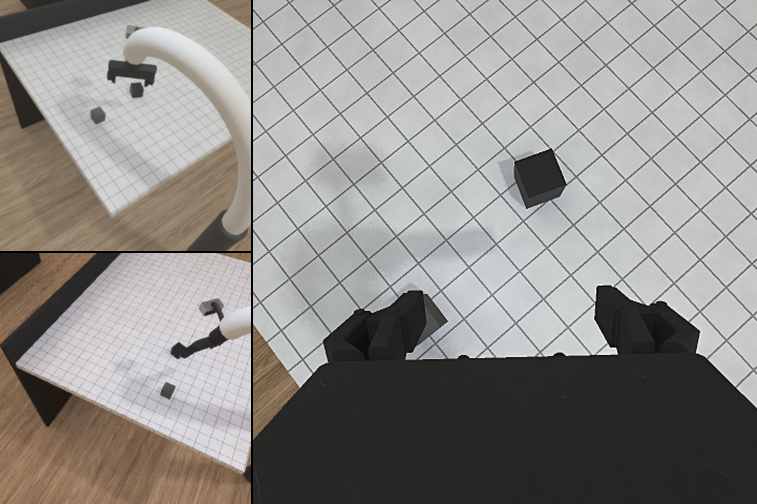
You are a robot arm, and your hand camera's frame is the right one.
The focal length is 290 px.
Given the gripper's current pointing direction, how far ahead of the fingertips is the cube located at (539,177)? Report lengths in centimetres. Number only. 17.2
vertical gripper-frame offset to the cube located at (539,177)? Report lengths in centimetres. up 5.8
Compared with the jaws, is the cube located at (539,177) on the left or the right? right
